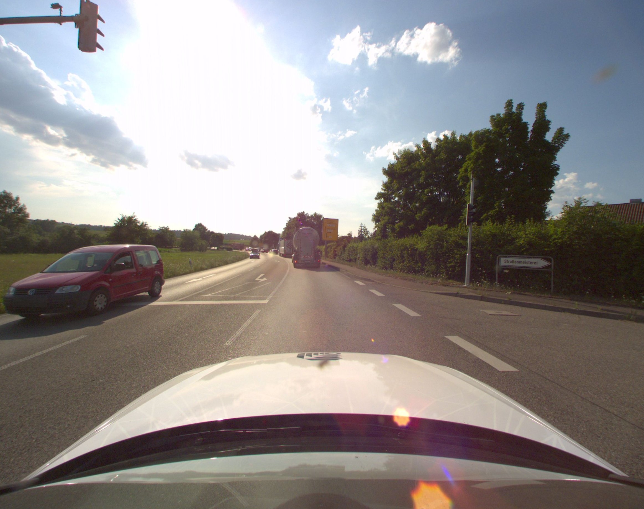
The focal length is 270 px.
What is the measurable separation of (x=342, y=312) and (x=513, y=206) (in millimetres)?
12006

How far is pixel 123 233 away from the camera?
59.6 metres

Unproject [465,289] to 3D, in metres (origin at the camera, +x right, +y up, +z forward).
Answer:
(5.34, -1.31, 10.21)

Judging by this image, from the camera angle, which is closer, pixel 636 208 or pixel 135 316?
pixel 135 316

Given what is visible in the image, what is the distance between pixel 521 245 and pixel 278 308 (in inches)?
381

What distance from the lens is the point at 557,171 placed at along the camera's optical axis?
13.3 metres

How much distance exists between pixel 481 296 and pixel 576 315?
7.44 feet

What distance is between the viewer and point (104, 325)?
5.72 metres

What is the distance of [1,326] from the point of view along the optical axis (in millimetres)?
5863

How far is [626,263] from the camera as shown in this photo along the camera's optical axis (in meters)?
9.08

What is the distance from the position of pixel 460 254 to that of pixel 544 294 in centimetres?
352

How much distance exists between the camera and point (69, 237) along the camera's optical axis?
153 ft

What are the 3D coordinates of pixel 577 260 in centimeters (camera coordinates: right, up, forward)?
(873, -20, 943)

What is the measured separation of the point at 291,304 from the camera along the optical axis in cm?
798

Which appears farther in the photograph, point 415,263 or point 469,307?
point 415,263

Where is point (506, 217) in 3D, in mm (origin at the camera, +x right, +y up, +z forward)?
(9156, 1823, 13615)

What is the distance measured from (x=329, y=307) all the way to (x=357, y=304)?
97cm

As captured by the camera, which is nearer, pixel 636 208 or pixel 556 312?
pixel 556 312

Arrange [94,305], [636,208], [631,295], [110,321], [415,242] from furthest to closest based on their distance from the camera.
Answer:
1. [636,208]
2. [415,242]
3. [631,295]
4. [94,305]
5. [110,321]

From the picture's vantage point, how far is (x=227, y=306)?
762 cm

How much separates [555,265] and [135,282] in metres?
14.2

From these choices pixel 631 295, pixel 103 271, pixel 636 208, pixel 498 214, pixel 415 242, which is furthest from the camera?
pixel 636 208

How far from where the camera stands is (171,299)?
8.81 m
